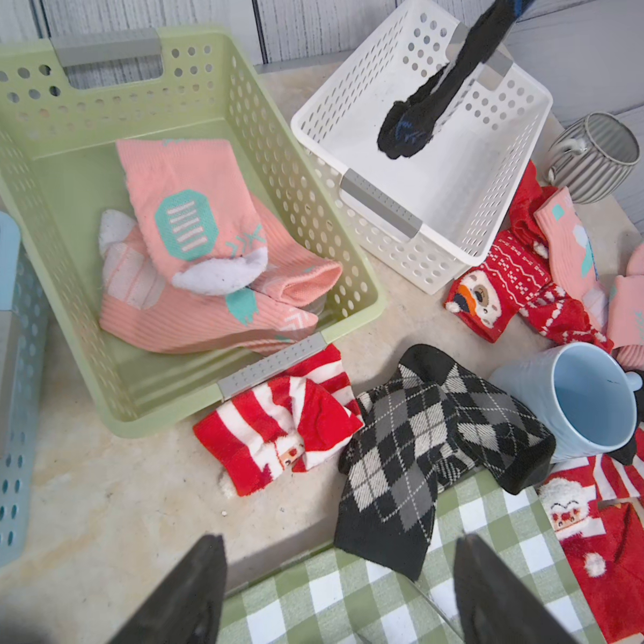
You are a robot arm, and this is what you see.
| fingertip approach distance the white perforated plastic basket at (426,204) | 39cm |
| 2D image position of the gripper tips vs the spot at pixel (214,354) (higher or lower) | lower |
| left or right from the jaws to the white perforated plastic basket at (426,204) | right |
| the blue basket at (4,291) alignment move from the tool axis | left by 19cm; up by 2cm |
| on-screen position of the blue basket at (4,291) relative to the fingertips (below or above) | above |
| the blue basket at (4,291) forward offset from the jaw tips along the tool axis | 14cm |
